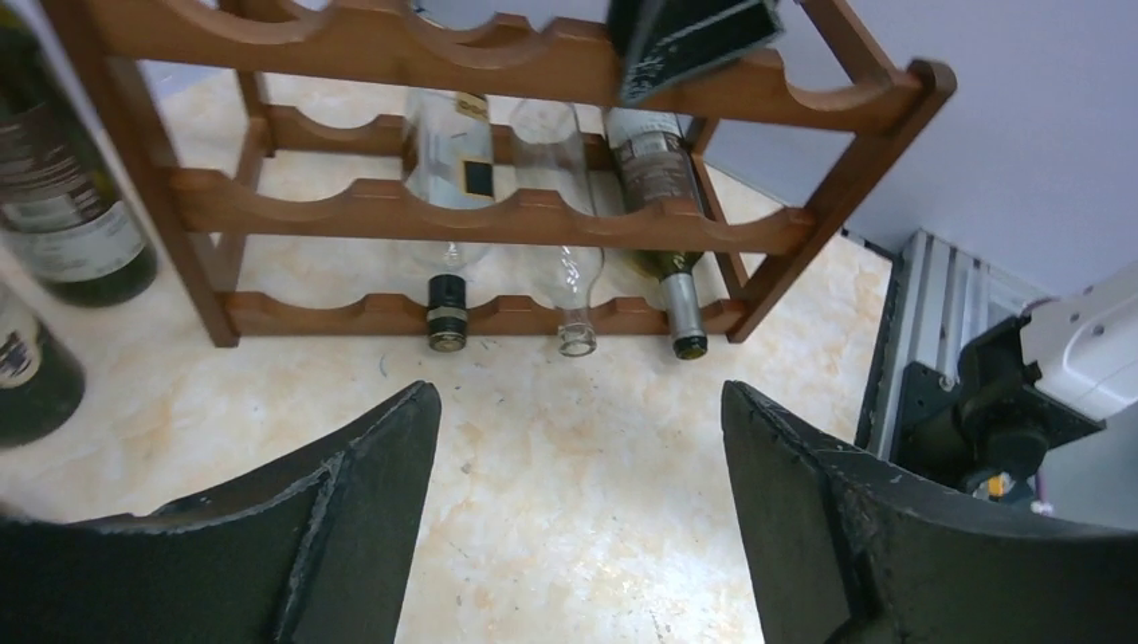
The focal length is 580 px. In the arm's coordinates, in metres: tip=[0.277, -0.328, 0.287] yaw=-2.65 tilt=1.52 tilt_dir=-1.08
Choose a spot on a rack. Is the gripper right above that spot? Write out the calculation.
Rack: pixel (357, 40)
Going straight down, the gripper lands at: (501, 612)
Offset right in the image ≈ -0.098 m
Offset up in the image ≈ 0.177 m
Image right, in the arm's axes = (cos(yaw), sin(yaw)) = (cos(-2.65), sin(-2.65)) = (-0.882, -0.472)
Image up, in the arm's axes = (-sin(yaw), cos(yaw)) = (0.472, -0.882)
Move = offset right · image right + offset up · image up = -0.098 · (-0.882, -0.472) + 0.177 · (0.472, -0.882) = (0.170, -0.110) m
New position = tip + move = (0.277, -0.328) + (0.170, -0.110) = (0.447, -0.438) m
Distance to move = √(0.170² + (-0.110)²) = 0.202 m
Lined up (within 0.02 m)? 0.202 ≥ 0.02, so no
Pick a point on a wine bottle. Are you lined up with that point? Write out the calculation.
Wine bottle: pixel (40, 372)
Going straight down, the gripper lands at: (501, 612)
Offset right in the image ≈ -0.281 m
Offset up in the image ≈ 0.102 m
Image right, in the arm's axes = (cos(yaw), sin(yaw)) = (cos(-2.65), sin(-2.65)) = (-0.882, -0.472)
Image up, in the arm's axes = (-sin(yaw), cos(yaw)) = (0.472, -0.882)
Move = offset right · image right + offset up · image up = -0.281 · (-0.882, -0.472) + 0.102 · (0.472, -0.882) = (0.296, 0.043) m
New position = tip + move = (0.277, -0.328) + (0.296, 0.043) = (0.573, -0.285) m
Distance to move = √(0.296² + 0.043²) = 0.299 m
Lined up (within 0.02 m)? 0.299 ≥ 0.02, so no
